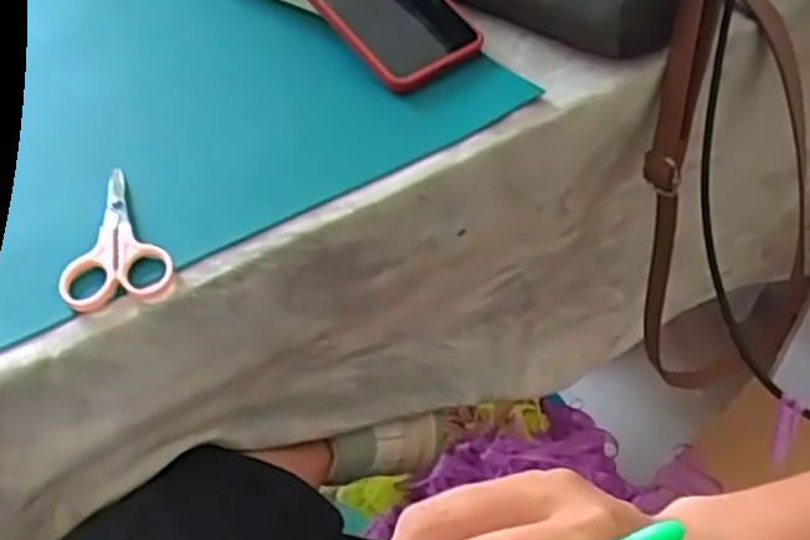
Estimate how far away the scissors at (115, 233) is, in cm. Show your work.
Edges: (113, 170), (112, 300)
Real size across the line of sight ≈ 7.2 cm
Size in pixels = √((113 - 112)² + (300 - 170)²) = 130 px
Focal length ≈ 830 px
Distance = focal length × real size / size in pixels = 830 × 7.2 / 130 = 46.0 cm
